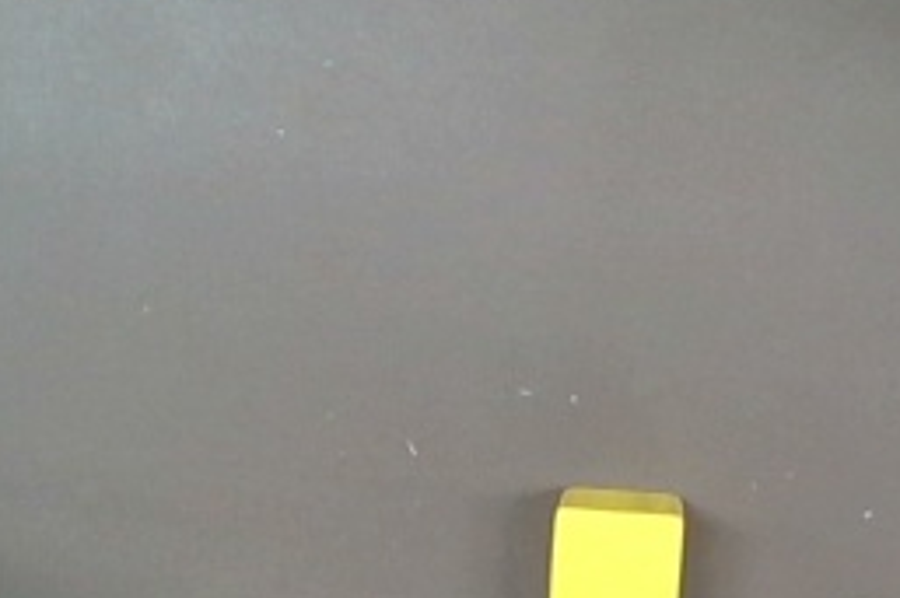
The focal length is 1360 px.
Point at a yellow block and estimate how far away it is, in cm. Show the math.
Location: (621, 536)
Endpoints: (551, 558), (680, 567)
Apparent size = √((680 − 551)² + (567 − 558)²) = 129 px
True size ≈ 4.9 cm
Distance from the camera = focal length × true size / apparent size = 1360 × 4.9 / 129 = 51.7 cm
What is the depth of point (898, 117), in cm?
54.0
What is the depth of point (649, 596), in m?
0.519
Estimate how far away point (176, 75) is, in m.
0.565
